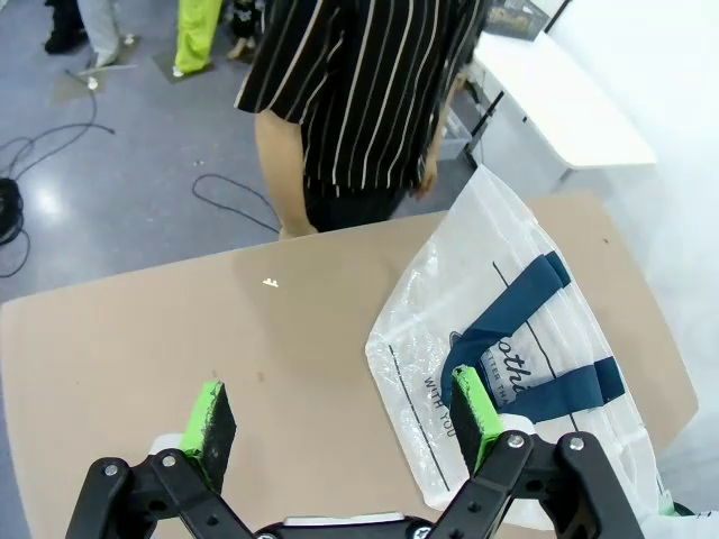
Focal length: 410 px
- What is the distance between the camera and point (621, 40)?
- In camera coordinates, point (621, 40) has a depth of 114.8 centimetres.
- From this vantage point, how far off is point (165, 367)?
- From where the picture was taken, point (165, 367) is about 47.1 centimetres away.
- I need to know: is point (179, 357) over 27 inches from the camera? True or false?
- false
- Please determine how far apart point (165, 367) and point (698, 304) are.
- The segment joining point (165, 367) and point (698, 304) has a length of 164.4 centimetres.
